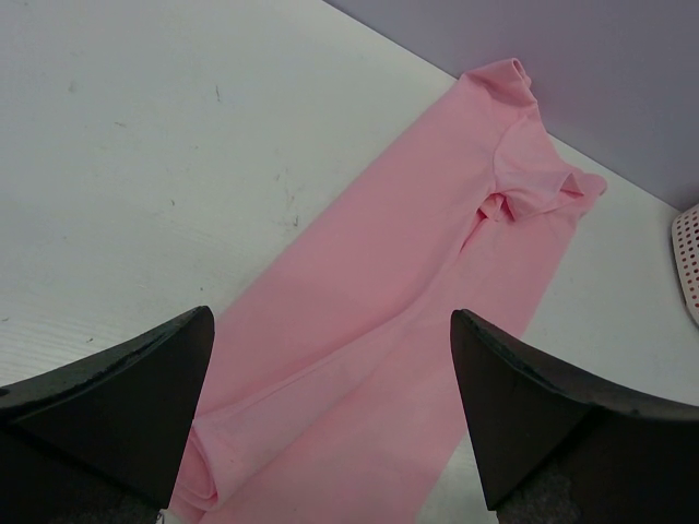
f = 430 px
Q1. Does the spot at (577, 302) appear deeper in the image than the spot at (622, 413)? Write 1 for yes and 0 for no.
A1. 1

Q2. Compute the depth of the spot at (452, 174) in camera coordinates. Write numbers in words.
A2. forty-seven centimetres

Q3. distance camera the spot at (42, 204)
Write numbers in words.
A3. twenty-eight centimetres

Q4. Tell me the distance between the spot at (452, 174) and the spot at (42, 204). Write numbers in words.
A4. thirty-seven centimetres

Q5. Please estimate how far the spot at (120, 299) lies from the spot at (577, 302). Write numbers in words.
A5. forty-six centimetres

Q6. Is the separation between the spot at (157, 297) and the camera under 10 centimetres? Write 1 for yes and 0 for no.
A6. 0

